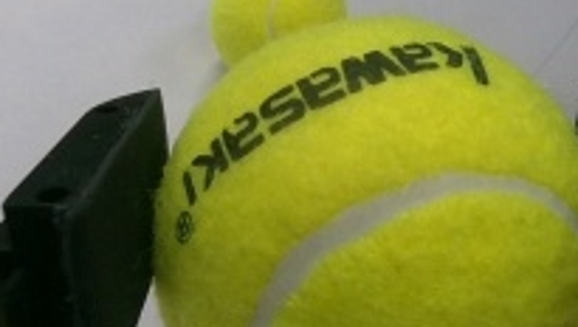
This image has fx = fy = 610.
distance camera to the ball at <373, 243> (cm):
6
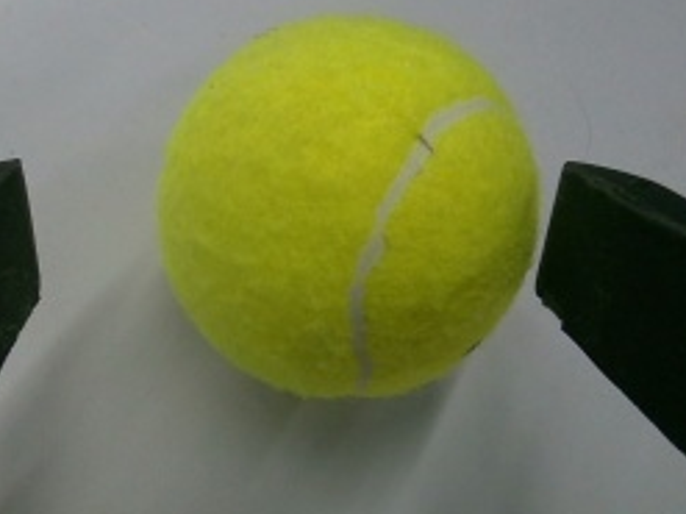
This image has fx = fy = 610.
distance camera to the ball at <348, 206> (cm):
8
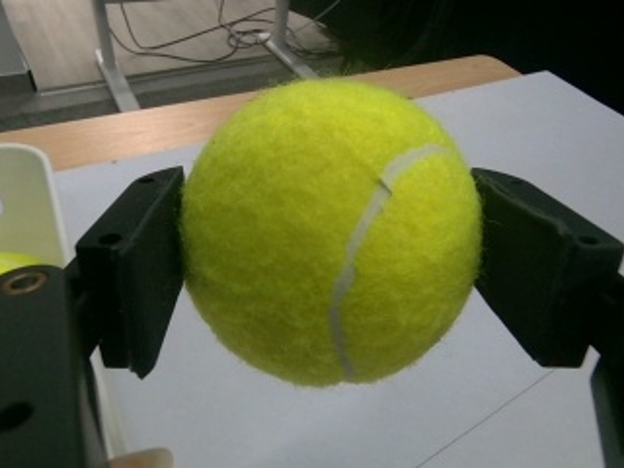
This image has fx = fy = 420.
distance camera to the yellow tennis ball at <332, 229> (cm):
6
